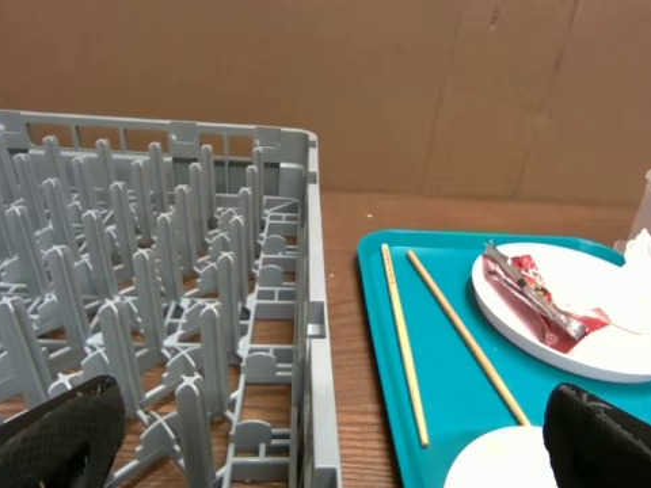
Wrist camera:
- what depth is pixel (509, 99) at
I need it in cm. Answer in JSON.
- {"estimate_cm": 56.5}
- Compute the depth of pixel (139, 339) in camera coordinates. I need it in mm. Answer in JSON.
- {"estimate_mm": 318}
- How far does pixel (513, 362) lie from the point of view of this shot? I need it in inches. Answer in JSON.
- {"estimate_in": 13.4}
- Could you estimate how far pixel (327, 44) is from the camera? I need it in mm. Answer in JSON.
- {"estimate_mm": 525}
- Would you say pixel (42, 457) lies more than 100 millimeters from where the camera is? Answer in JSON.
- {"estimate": false}
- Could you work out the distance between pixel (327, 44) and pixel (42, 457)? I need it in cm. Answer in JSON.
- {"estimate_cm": 53.1}
